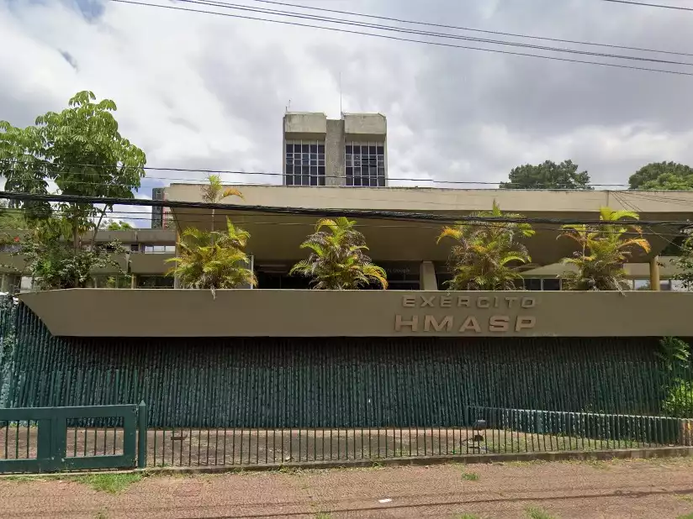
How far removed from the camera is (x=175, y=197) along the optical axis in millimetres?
15218

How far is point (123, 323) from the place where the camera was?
40.3 feet

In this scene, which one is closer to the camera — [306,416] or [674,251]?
[306,416]

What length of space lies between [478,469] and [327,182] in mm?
27741

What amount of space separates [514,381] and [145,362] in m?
8.73

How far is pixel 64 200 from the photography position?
780 cm

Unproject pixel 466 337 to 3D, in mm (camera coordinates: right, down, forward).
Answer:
(2949, 1905, 13168)

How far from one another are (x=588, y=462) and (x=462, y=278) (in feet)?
17.4

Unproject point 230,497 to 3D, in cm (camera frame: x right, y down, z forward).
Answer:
(-156, 324, 745)

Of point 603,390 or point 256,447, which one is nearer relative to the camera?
point 256,447

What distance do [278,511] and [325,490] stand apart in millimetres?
1092

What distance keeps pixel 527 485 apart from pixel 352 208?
9.54 metres

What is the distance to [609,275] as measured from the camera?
13.5 metres

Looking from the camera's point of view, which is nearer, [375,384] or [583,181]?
[375,384]

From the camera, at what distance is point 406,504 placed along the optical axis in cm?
718

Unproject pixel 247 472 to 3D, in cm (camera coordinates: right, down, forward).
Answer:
(-155, 337, 867)

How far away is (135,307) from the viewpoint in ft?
40.1

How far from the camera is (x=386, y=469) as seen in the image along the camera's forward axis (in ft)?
29.1

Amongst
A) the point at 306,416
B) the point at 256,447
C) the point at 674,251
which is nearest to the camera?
the point at 256,447

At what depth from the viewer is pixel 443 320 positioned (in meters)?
12.7

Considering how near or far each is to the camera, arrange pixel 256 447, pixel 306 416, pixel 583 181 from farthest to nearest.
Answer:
1. pixel 583 181
2. pixel 306 416
3. pixel 256 447

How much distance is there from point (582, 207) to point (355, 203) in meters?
6.84

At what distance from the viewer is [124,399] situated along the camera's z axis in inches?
475
